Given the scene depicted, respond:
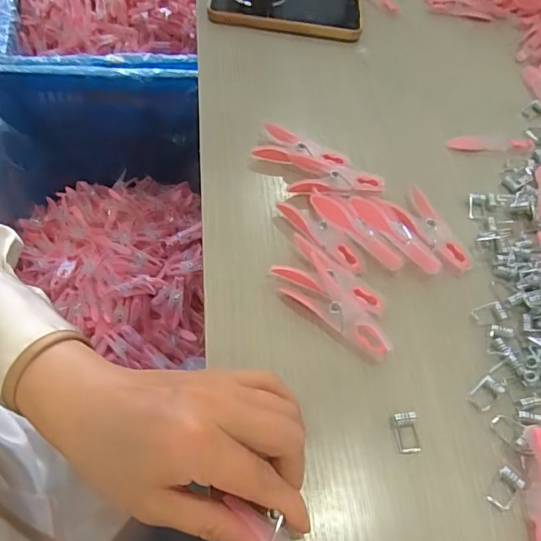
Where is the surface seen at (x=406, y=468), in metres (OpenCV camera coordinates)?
(0.078, 0.114, 0.284)

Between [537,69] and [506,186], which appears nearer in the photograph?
[506,186]

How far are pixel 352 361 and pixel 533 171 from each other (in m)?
0.250

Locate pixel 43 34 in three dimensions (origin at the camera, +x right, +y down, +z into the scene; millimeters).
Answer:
(-477, -495, 1056)

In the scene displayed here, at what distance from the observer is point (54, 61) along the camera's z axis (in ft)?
3.148

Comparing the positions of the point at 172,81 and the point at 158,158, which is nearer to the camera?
the point at 172,81

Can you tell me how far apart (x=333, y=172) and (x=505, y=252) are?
142mm

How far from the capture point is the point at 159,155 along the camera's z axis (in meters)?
1.074

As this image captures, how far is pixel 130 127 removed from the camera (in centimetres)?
103.1

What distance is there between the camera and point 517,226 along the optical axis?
395 millimetres

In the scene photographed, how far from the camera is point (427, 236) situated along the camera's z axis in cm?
37.0

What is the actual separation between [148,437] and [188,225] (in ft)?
2.380

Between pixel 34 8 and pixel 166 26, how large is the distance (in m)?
0.281

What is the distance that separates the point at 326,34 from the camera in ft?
1.651

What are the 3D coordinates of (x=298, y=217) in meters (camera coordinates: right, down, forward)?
(0.021, -0.039, 0.369)

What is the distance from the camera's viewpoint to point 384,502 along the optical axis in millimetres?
274

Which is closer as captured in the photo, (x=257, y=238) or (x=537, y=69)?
(x=257, y=238)

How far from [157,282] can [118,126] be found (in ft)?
1.266

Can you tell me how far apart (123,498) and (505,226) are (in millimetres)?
333

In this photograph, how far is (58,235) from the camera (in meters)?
0.924

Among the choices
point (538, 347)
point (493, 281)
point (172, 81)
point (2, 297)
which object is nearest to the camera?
point (2, 297)

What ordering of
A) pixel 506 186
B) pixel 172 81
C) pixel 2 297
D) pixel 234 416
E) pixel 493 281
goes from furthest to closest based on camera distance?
pixel 172 81 → pixel 506 186 → pixel 493 281 → pixel 2 297 → pixel 234 416

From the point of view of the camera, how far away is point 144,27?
1.071 meters
